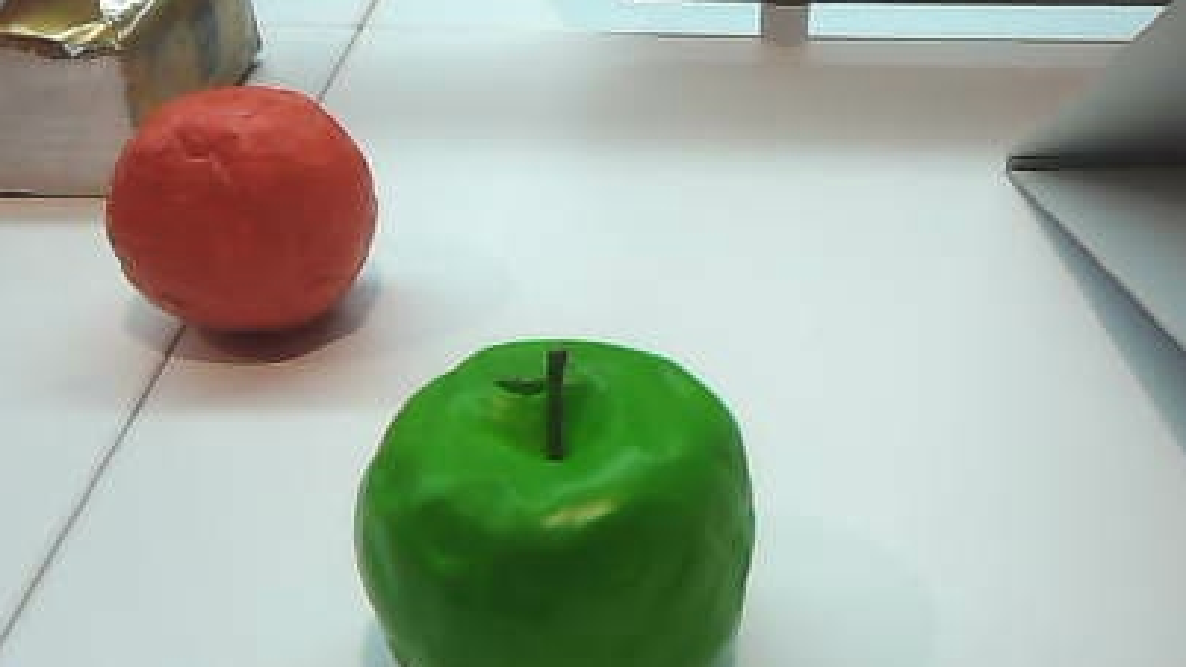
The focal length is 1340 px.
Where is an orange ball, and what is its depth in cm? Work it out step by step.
Location: (240, 208)
Edges: (240, 87), (240, 329)
Apparent size = 329 - 87 = 242 px
True size ≈ 6.9 cm
Depth = focal length * true size / apparent size = 1340 * 6.9 / 242 = 38.2 cm
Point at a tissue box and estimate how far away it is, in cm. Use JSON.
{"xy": [25, 98], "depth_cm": 46.1}
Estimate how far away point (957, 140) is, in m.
0.551
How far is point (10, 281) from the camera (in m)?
0.433
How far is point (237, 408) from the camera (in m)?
0.378
